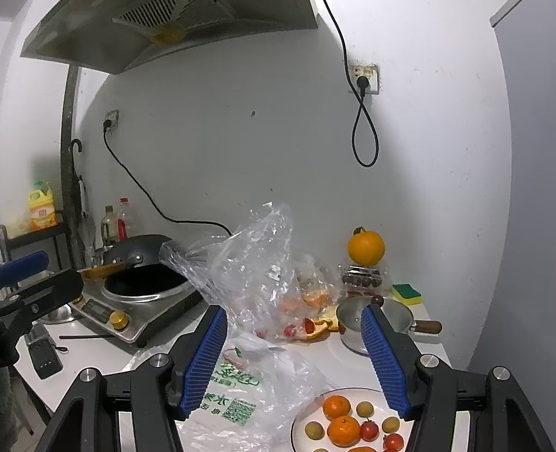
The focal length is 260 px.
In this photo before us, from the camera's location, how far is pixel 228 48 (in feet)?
2.44

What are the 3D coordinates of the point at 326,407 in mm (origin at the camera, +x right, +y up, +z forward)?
(67, -262, 311)

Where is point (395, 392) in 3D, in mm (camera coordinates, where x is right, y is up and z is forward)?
(38, -54, 67)

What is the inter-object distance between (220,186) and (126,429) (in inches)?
28.58

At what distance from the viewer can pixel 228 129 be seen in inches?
31.36

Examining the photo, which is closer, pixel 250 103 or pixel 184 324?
pixel 184 324

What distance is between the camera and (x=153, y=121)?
0.87 metres

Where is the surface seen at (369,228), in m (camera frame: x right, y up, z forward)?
(0.268, -0.007, 0.737)

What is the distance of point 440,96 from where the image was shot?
1.976 ft

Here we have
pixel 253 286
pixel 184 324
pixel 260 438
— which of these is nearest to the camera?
pixel 260 438

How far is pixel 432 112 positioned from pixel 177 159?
0.85 m

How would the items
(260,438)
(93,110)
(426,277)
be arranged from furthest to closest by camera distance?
(93,110) → (426,277) → (260,438)

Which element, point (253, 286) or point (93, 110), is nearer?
point (253, 286)

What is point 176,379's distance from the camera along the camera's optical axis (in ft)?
0.22

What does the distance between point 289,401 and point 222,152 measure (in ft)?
2.37

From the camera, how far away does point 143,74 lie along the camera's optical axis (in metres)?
0.85

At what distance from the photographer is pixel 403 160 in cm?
67.5

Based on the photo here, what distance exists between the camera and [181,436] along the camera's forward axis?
0.28 m

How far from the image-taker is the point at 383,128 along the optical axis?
2.210 feet

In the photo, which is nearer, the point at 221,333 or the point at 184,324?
the point at 221,333

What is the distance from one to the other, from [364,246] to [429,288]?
0.31m

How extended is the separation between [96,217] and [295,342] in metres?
1.08

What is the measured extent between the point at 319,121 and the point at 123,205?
30.04 inches
